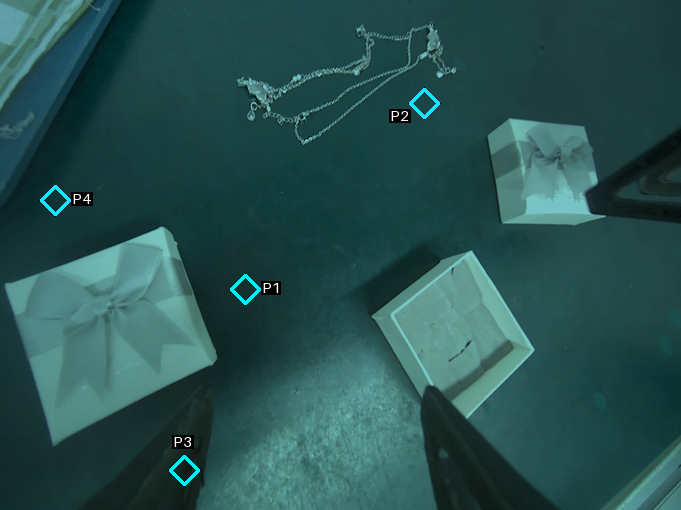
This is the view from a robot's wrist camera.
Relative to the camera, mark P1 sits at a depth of 18.4 cm.
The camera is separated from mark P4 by 16.1 cm.
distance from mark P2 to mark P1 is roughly 20.7 cm
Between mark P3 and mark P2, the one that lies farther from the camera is mark P2.
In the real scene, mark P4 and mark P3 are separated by 18.1 cm, point to point.
